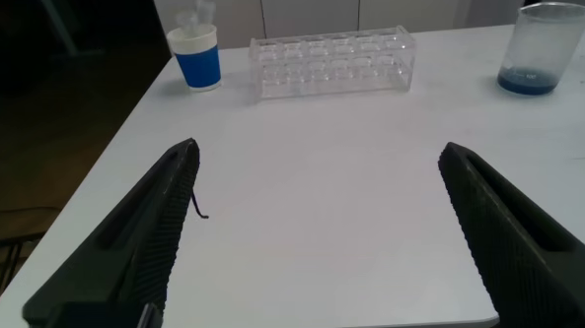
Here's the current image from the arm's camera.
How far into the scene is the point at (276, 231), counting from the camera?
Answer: 302 mm.
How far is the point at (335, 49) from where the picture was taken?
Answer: 462 mm.
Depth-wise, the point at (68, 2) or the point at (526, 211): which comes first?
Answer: The point at (526, 211).
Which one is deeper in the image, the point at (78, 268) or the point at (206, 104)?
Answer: The point at (206, 104).
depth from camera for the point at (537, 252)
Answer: 72 mm.
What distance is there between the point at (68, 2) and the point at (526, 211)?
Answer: 3963 mm.
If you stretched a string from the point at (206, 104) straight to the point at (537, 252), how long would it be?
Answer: 479 mm.
